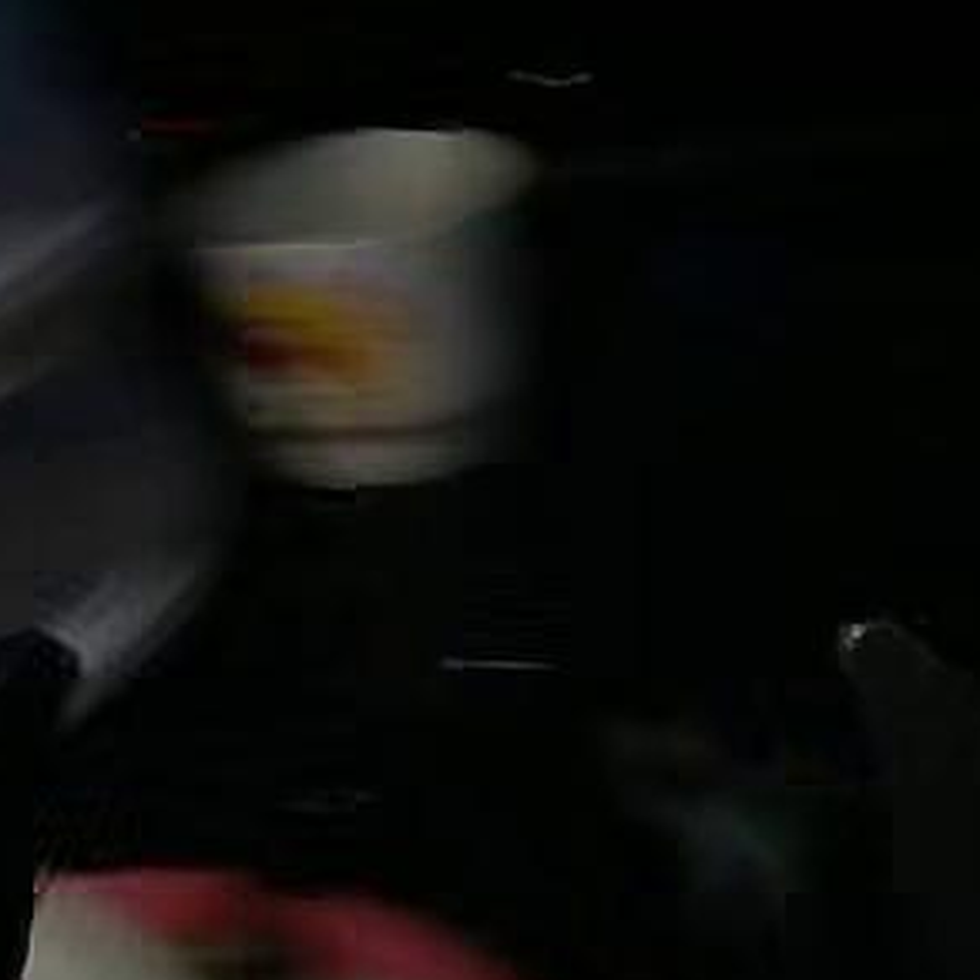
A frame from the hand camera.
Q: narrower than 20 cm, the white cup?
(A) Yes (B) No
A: (A)
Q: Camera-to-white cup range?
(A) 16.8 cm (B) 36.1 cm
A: (B)
